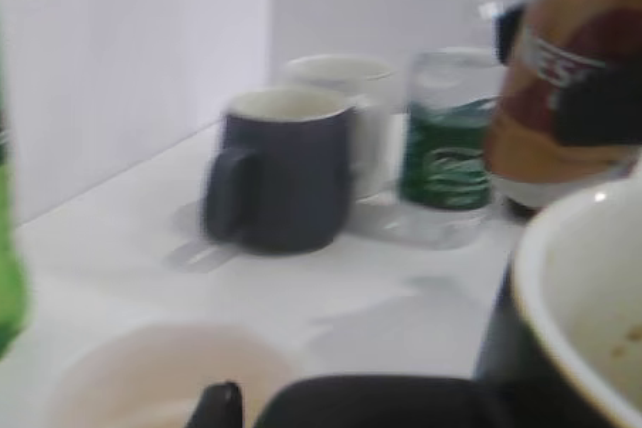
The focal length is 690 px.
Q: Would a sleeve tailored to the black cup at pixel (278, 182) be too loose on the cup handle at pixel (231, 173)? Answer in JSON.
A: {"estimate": "yes"}
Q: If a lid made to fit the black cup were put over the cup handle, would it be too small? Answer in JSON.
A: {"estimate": "no"}
